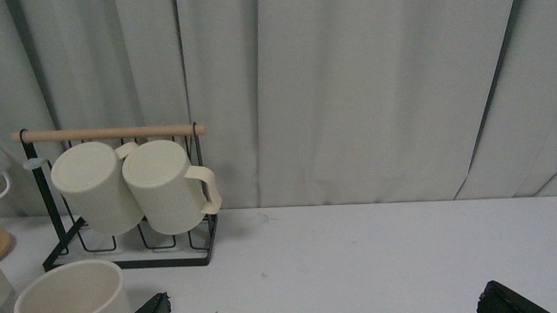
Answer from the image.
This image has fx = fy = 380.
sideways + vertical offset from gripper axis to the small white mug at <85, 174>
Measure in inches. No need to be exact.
left: 9 inches / down: 4 inches
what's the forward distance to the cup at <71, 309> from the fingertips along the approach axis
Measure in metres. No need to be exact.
0.22 metres
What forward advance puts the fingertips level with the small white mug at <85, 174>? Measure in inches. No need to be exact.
12 inches
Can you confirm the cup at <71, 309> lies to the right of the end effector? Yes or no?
no
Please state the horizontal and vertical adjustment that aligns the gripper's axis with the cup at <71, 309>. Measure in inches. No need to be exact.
left: 9 inches / down: 9 inches
